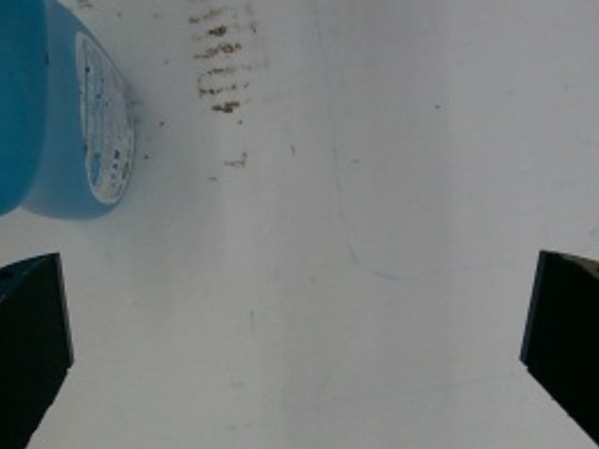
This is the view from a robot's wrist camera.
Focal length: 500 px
How far back from the lens is the spot at pixel (67, 100) (cm)? Return JSON.
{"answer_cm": 16.4}
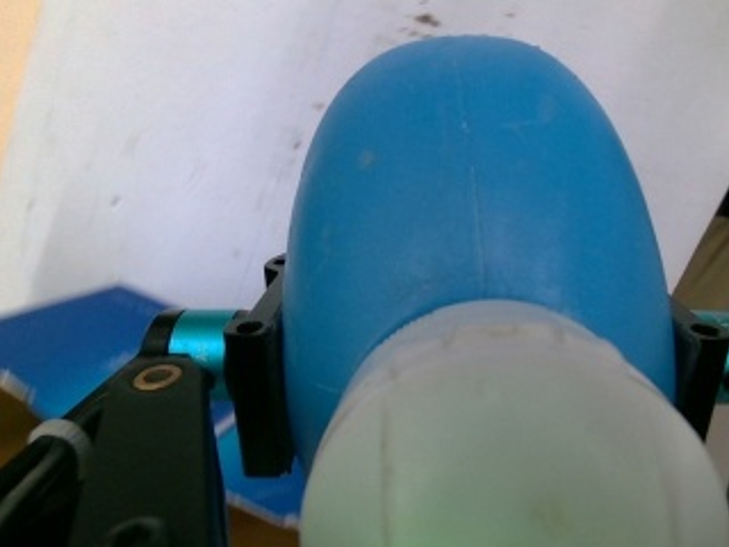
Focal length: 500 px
How far back from the lens is the spot at pixel (238, 103) (cm)? Return JSON.
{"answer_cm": 36.7}
